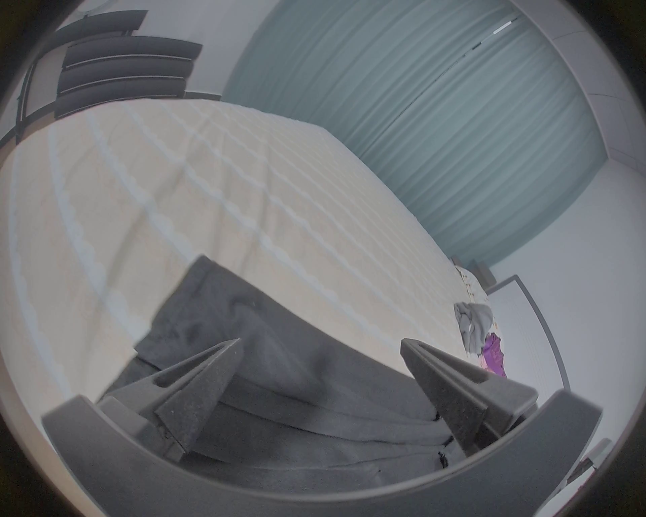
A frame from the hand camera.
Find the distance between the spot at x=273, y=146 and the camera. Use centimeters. 36.6 centimeters, roughly.
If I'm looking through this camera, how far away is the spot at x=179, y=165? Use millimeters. Close to 173 millimeters.
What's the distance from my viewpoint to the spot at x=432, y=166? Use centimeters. The depth is 115.6 centimeters.
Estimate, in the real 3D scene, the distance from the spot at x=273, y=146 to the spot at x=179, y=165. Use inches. Straight line: 9.9 inches.
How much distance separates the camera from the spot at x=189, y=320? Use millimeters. Around 97 millimeters.
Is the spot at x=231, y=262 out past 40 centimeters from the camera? no
